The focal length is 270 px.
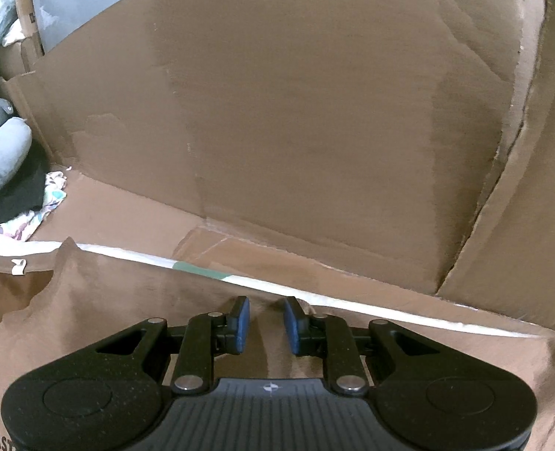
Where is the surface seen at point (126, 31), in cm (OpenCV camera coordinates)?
(-12.2, -16.0, 15.5)

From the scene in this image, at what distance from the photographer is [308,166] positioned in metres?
0.166

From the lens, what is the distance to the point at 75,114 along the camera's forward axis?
0.276 metres

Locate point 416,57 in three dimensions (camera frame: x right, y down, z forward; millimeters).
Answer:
(61, -74, 92)

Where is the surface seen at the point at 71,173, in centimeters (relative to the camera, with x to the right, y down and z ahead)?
(-38.4, -10.0, 39.9)

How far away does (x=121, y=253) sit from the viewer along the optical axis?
20.7cm

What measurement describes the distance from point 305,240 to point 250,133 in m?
0.090

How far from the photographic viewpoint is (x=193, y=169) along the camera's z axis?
22.9 cm

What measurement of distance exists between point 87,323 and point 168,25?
0.222 meters

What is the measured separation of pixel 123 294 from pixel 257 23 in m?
0.198

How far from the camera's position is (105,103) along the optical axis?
0.233m

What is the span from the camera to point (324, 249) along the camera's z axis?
0.671 ft

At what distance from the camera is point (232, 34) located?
0.418 feet

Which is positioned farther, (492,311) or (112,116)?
(112,116)

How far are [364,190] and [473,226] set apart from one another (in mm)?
70

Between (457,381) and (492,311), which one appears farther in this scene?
(492,311)

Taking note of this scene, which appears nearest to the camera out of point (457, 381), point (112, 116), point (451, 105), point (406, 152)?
point (457, 381)

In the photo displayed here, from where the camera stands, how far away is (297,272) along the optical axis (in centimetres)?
20.8

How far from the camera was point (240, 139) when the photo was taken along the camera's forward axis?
0.180 meters

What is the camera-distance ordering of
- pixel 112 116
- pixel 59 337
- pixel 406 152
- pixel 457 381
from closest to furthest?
pixel 457 381 → pixel 406 152 → pixel 59 337 → pixel 112 116

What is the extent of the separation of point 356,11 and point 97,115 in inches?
11.83

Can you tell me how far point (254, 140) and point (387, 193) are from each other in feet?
0.296

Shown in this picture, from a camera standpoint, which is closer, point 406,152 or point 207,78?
point 406,152
